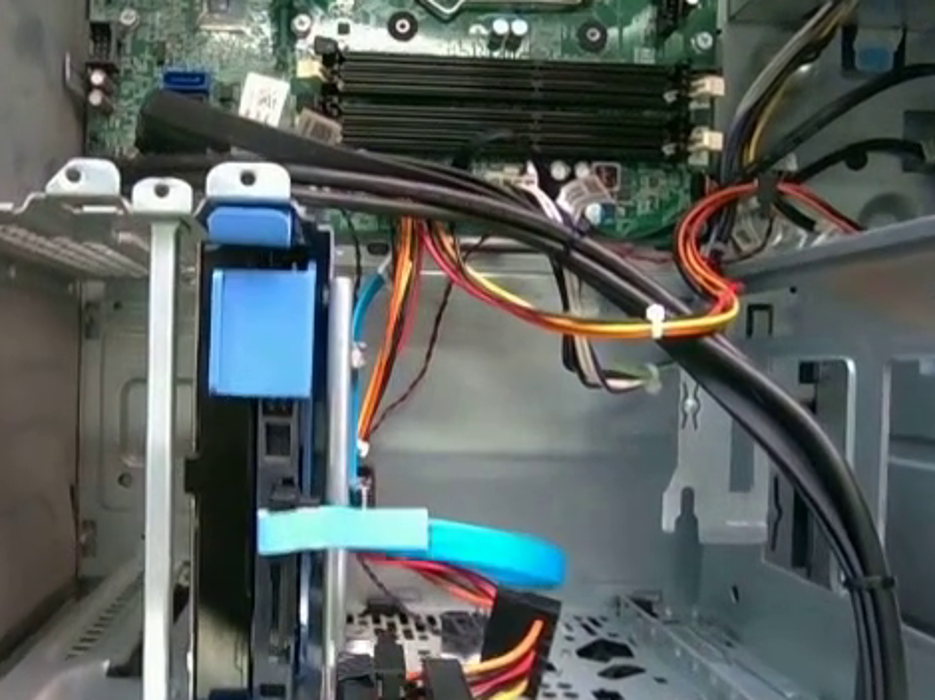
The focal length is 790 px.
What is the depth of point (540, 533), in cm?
32.1
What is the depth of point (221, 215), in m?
0.159
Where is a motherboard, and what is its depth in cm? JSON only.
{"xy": [484, 30], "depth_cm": 30.5}
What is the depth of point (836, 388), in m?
0.248
